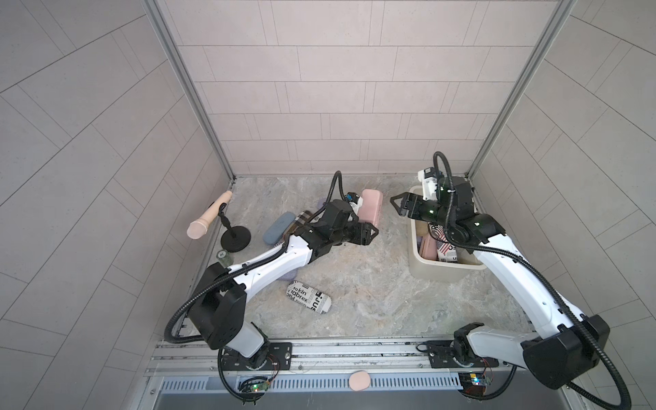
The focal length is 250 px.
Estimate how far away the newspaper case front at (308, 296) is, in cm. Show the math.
True span: about 16.1 cm
Edges: (287, 285), (330, 308)
Span in the image = sqrt((330 - 287)^2 + (308 - 285)^2) = 49 px
Distance from the camera = focal length * true span / span in the image = 250 * 16.1 / 49 = 82.1 cm
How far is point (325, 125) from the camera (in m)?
1.062
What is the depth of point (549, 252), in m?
0.796
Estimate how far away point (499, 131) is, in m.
1.036
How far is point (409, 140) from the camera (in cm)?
111.5
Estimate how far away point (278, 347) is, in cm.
75.0
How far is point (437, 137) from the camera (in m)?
1.111
